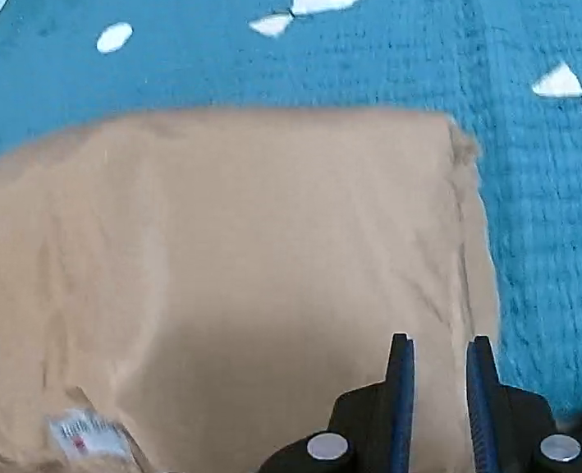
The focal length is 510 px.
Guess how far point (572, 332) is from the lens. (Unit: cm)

26.3

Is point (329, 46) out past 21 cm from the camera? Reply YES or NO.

YES

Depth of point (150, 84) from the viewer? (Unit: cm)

43.9

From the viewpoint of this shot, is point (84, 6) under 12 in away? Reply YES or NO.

NO

